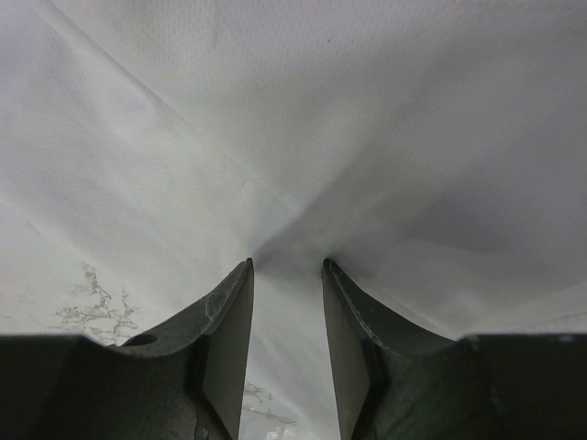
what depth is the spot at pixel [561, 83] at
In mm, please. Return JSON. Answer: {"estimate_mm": 90}
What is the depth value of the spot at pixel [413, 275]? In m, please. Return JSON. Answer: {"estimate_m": 0.142}
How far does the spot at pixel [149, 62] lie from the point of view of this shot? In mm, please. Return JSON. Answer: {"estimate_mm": 113}
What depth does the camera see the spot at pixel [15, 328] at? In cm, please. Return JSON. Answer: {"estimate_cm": 29.0}
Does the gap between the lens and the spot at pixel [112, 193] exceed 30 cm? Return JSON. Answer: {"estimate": false}
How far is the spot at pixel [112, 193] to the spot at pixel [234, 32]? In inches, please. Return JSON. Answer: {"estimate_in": 3.6}
